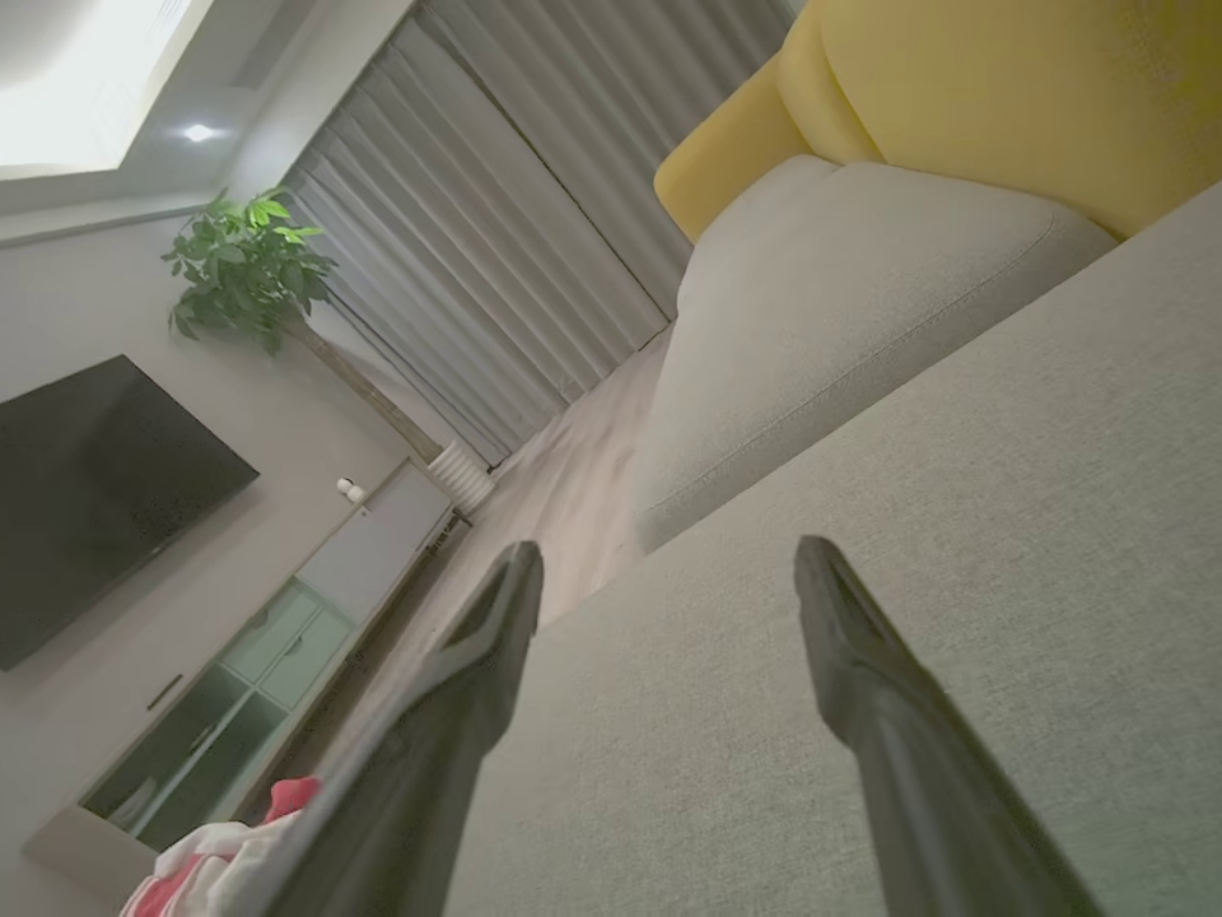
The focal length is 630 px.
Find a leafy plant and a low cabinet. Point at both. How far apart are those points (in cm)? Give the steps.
Leafy plant: pixel (246, 260), depth ≈ 301.5 cm
Low cabinet: pixel (279, 664), depth ≈ 217.4 cm
Difference across the image ≈ 188.7 cm
Depth difference = 301.5 - 217.4 = 84.1 cm
Total distance = √(difference across the image² + depth difference²) = √(188.7² + 84.1²) = 206.6 cm
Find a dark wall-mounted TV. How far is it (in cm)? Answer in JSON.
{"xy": [22, 510], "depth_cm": 199.8}
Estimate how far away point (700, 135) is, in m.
2.587
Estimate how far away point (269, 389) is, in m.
3.231
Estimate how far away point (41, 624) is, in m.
1.889
